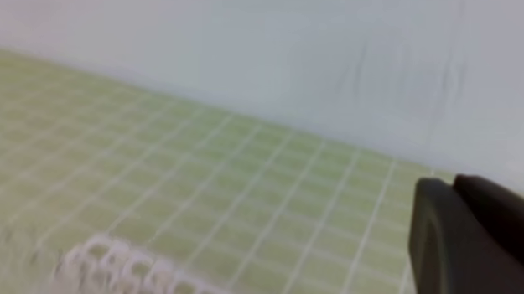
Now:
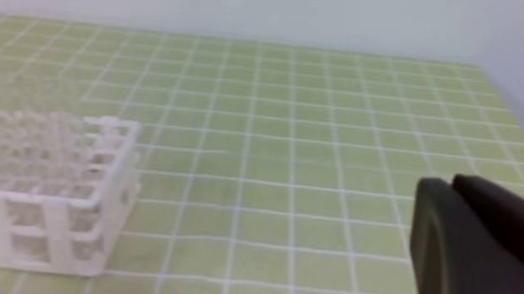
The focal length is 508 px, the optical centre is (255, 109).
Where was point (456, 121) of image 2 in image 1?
out of view
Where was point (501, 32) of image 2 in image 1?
out of view
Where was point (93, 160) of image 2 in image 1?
out of view
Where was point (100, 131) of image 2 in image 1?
out of view
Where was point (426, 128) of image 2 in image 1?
out of view
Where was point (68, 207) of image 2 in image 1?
out of view
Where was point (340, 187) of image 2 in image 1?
out of view
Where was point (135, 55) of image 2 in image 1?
[364, 191]
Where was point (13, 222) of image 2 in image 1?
out of view
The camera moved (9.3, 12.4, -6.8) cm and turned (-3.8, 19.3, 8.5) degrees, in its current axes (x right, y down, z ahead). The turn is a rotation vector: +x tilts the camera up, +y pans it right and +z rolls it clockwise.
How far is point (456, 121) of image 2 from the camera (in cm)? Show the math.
Same point in image 1: out of view, so can't triangulate
Depth by eye ≈ 62.3 cm
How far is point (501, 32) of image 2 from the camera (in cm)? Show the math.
Same point in image 1: out of view, so can't triangulate
Depth by eye ≈ 75.5 cm
